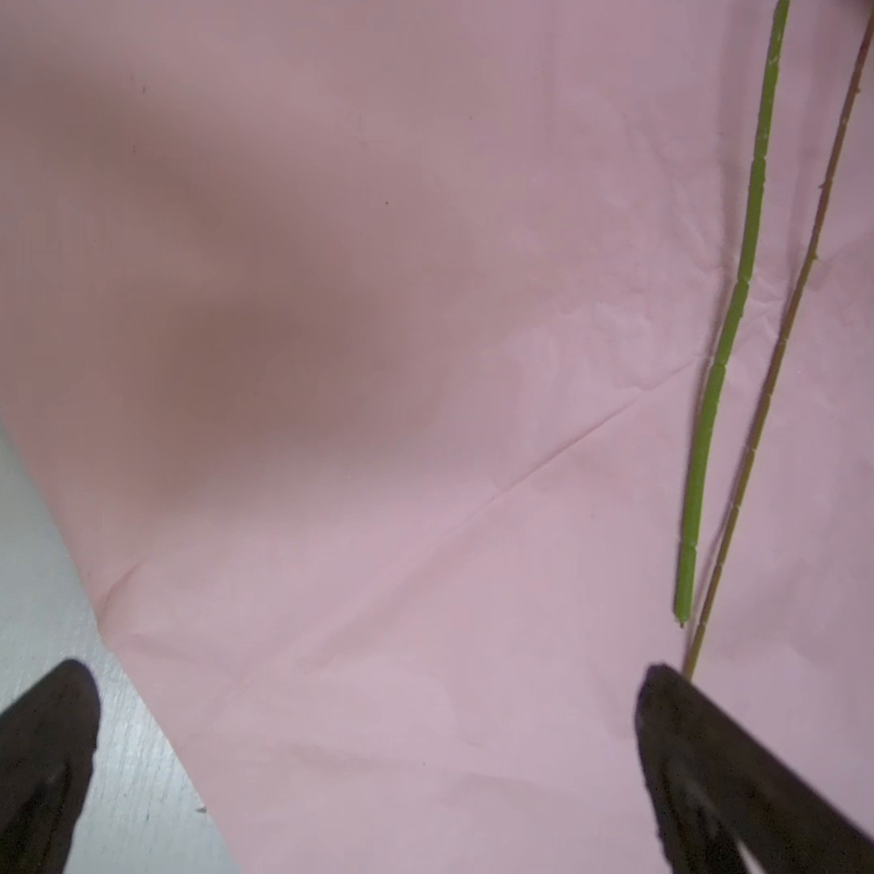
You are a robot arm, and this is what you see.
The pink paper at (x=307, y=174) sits 16.0 centimeters from the gripper's fingertips.
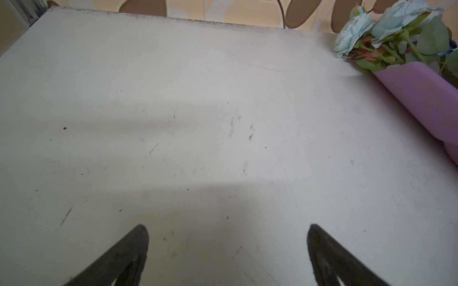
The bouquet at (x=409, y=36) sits 39.7 centimeters from the gripper's fingertips.
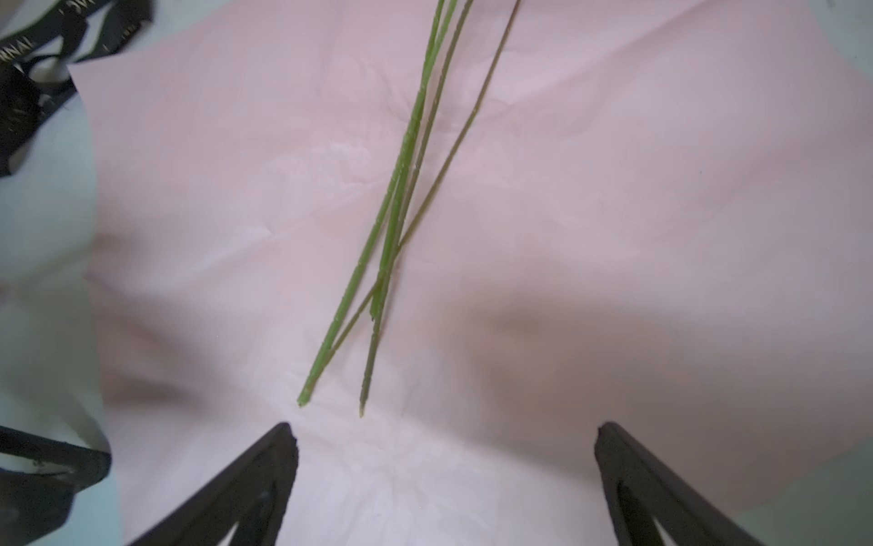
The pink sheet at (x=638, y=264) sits 16.3 centimeters from the gripper's fingertips.
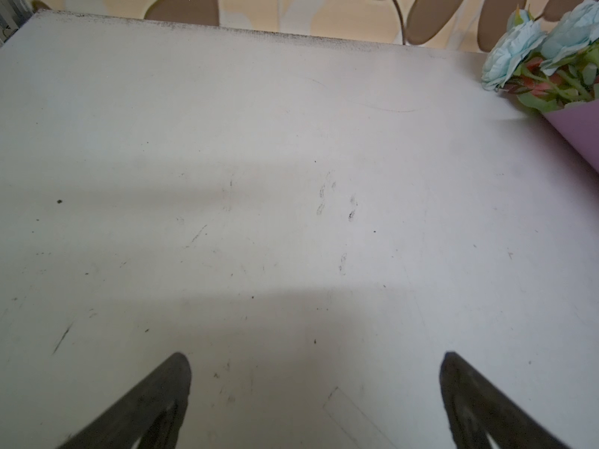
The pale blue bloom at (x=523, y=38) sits 39.2 centimeters from the gripper's fingertips.
